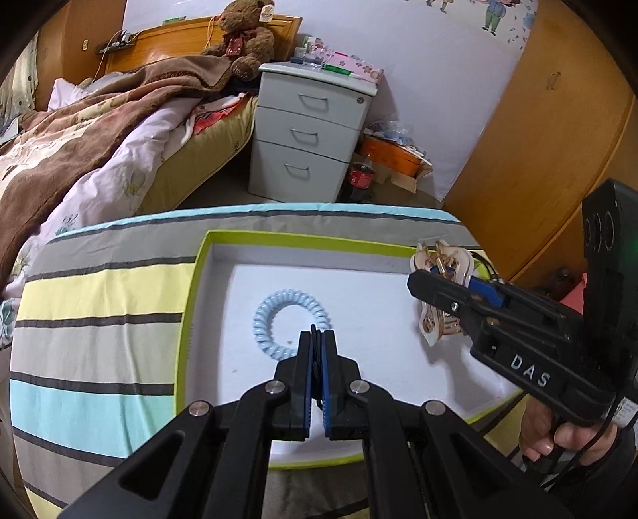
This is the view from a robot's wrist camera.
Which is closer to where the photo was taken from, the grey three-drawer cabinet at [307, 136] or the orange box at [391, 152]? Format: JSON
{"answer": "grey three-drawer cabinet"}

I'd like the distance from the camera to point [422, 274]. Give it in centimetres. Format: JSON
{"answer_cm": 14.2}

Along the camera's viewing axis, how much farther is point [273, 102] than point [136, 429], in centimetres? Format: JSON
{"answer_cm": 59.5}

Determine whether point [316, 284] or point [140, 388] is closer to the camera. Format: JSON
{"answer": "point [140, 388]"}

